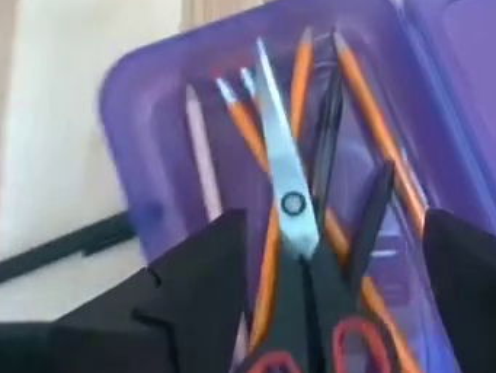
How far is the scissors from where the fingertips are in cm? 10.3 cm
Along the tool's pointing axis, how far past the tip is the orange pencil located at (x=354, y=76) in cm? 13.2 cm
So is the orange pencil located at (x=354, y=76) left of the fingers, or right of them? right
